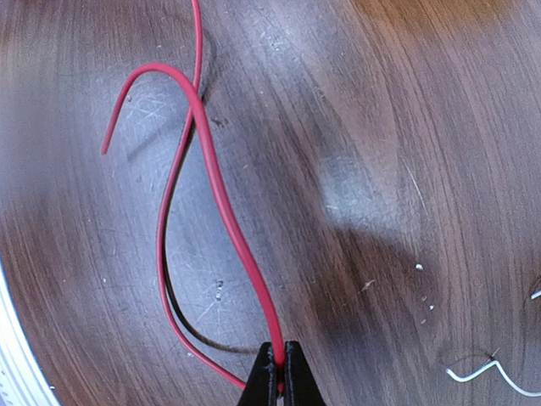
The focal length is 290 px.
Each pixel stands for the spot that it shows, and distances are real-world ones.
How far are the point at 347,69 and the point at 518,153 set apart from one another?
9.6cm

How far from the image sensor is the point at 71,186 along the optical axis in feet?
0.452

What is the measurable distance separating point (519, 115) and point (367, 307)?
0.405ft

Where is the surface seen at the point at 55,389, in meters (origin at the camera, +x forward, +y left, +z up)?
(0.150, 0.171, -0.148)

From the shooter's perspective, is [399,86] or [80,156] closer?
[399,86]

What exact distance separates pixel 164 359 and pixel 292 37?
6.88 inches

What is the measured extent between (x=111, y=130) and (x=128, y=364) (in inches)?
5.22

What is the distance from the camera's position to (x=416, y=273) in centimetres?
11.3

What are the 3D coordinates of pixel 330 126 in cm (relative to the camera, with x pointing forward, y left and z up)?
(11.7, -2.5, 3.2)

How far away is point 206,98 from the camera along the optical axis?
0.125 metres

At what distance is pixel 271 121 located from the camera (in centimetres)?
12.1

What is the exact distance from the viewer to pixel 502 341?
106 mm

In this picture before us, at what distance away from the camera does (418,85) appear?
0.111m

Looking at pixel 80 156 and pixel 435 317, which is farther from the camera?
pixel 80 156

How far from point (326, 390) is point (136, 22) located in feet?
0.728

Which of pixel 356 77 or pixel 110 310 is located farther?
pixel 110 310

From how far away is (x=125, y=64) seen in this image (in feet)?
0.430

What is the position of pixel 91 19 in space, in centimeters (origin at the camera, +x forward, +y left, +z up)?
(13.5, 11.7, 11.9)

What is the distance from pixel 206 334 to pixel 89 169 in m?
0.106

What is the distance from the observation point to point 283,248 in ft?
0.399

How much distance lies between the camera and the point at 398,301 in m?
0.115
